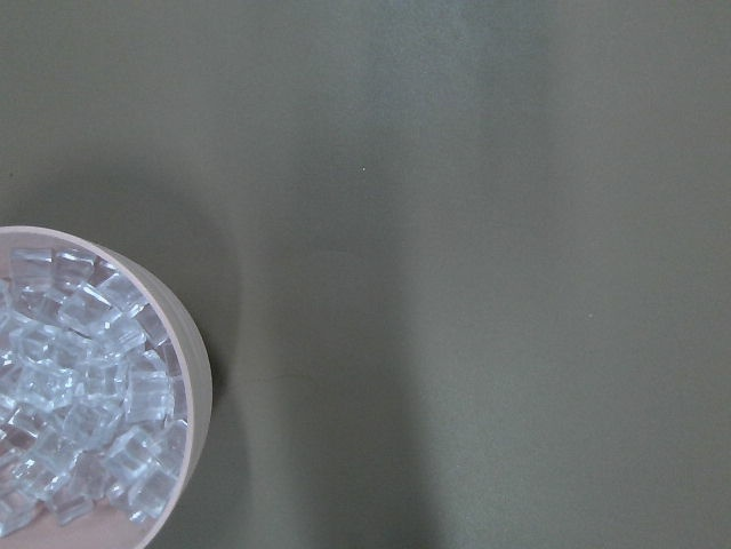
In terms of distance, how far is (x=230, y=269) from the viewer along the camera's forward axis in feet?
1.218

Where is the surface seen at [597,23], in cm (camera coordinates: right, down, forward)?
(14.6, -15.8, 33.4)

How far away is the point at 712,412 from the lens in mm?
333

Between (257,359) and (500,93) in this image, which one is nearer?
(500,93)

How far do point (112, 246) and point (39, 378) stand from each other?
0.339ft

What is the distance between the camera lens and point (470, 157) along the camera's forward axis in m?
0.347

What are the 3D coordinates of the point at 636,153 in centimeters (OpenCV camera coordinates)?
(17.0, -7.5, 33.3)

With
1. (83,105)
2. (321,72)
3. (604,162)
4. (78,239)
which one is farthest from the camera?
(83,105)

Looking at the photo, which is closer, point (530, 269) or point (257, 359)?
point (530, 269)

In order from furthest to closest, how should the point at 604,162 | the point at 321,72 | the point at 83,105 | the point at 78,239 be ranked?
the point at 83,105 → the point at 321,72 → the point at 604,162 → the point at 78,239

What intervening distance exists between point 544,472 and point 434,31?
0.982 feet

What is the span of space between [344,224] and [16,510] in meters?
0.275

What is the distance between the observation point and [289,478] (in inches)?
14.60

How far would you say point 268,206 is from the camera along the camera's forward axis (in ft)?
1.200

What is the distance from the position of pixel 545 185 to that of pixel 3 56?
1.314 feet

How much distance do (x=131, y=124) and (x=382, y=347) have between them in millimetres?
238

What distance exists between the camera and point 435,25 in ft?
1.139

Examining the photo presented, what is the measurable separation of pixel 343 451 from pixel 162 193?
0.221 meters

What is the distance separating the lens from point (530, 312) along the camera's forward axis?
1.133ft

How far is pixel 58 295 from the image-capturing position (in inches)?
12.87

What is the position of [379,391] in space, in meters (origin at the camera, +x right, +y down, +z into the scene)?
(0.009, 0.081, 0.360)

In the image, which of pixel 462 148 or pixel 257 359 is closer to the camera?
pixel 462 148

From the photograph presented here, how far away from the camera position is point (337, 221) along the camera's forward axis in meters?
0.360
